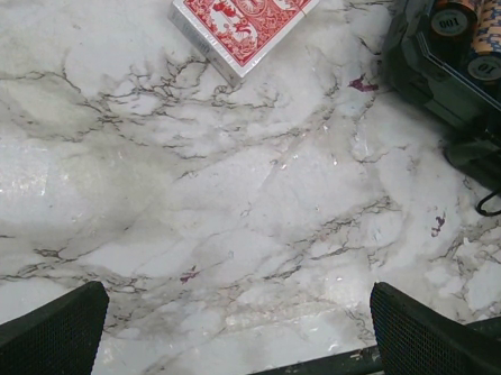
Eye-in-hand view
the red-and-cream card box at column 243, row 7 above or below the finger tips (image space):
Above.
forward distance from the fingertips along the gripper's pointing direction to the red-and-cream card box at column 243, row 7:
8.9 inches.
